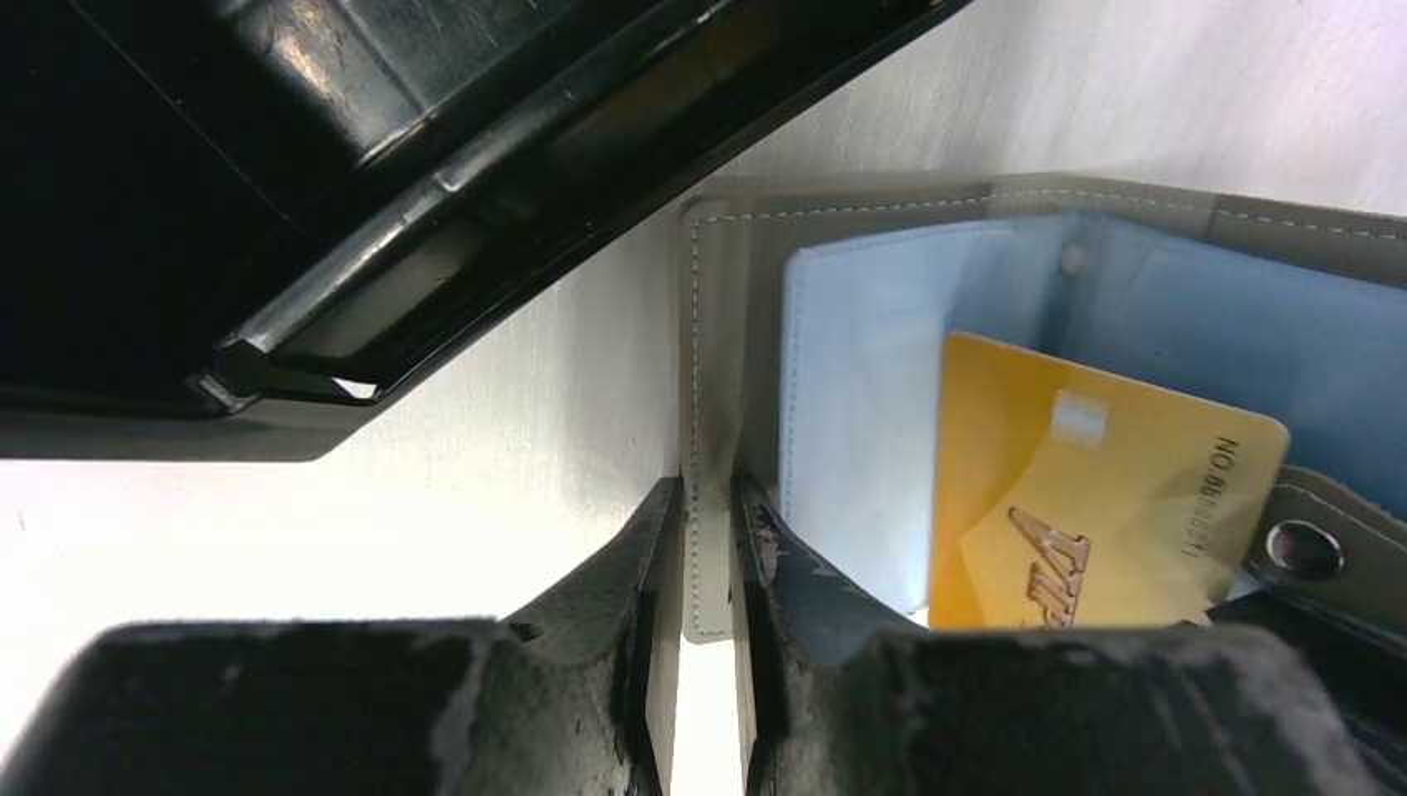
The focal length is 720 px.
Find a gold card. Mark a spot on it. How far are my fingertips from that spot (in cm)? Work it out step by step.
Where the fingertips would meet: pixel (705, 490), depth ≈ 14.9 cm
Gold card: pixel (1105, 473), depth ≈ 12.0 cm
Forward = object depth - fingertip depth = 12.0 - 14.9 = -2.9 cm
Right of the fingertips ≈ 6.8 cm
Down from the fingertips ≈ -0.6 cm
Straight-line distance = √(forward² + right² + down²) = √((-2.9)² + 6.8² + (-0.6)²) = 7.4 cm
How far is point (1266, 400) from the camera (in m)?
0.11
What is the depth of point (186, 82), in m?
0.10
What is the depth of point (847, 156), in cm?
12.6
